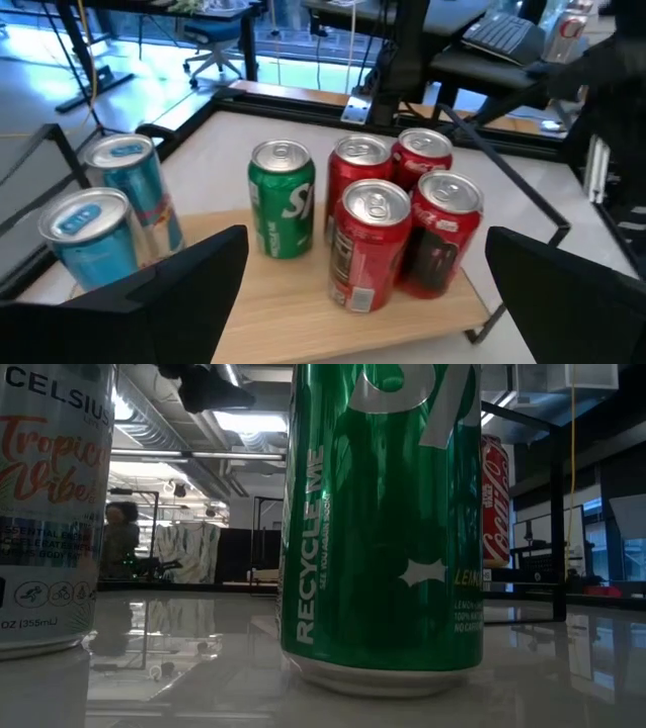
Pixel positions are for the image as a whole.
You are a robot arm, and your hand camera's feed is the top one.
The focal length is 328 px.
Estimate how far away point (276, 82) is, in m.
2.63
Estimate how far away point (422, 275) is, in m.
0.30
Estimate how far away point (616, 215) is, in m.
0.65
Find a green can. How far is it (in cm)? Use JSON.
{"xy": [280, 198], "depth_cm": 29.4}
